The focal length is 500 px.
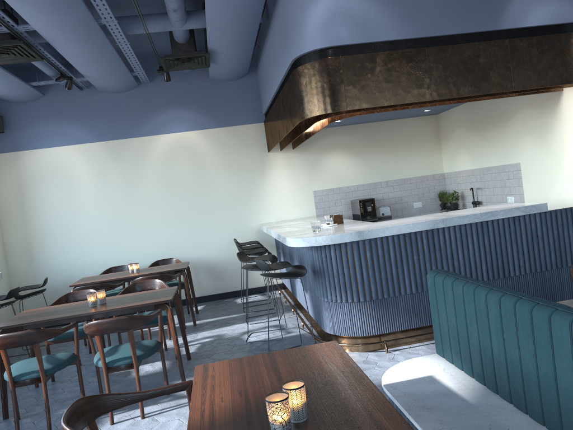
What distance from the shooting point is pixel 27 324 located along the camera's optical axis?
13.4ft

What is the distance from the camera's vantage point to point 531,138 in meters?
5.95

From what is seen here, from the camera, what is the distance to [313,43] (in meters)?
4.60

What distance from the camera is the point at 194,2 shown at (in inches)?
231

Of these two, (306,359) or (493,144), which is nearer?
(306,359)

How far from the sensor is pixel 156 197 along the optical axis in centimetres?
767

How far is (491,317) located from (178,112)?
6370 millimetres

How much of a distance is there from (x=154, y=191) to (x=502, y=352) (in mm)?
6308

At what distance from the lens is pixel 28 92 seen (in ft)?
22.9

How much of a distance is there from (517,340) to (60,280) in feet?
22.9

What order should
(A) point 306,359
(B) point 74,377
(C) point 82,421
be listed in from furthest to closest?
(B) point 74,377, (A) point 306,359, (C) point 82,421

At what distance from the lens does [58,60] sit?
7.25 meters

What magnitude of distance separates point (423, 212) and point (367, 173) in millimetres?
1130

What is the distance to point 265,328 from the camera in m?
5.76

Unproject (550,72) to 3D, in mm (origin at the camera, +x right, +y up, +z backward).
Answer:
(2585, 1395, -4862)

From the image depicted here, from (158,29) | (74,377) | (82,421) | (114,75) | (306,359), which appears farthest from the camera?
(114,75)

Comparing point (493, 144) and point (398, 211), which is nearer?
point (493, 144)

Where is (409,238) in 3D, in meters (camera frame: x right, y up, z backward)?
(1.11, -0.21, -4.47)

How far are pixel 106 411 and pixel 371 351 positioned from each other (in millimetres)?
2830

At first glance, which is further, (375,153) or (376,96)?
(375,153)

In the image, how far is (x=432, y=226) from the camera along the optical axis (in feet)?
14.6

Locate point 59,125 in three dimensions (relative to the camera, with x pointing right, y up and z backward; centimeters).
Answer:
(-341, 135, -745)

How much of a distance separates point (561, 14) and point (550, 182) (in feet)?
6.06
